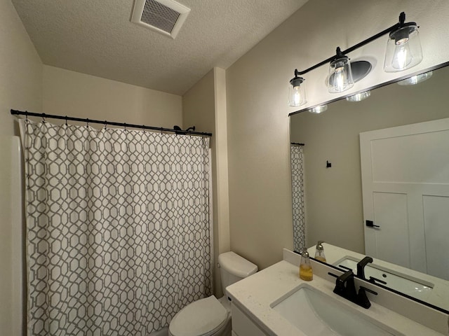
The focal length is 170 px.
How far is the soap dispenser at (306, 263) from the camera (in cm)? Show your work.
Opposite edges: (306, 248), (306, 281)
True span ≈ 18.9 cm
Span in the image = 281 - 248 = 33 px
Distance from the camera = focal length × true span / span in the image = 170 × 18.9 / 33 = 97.4 cm
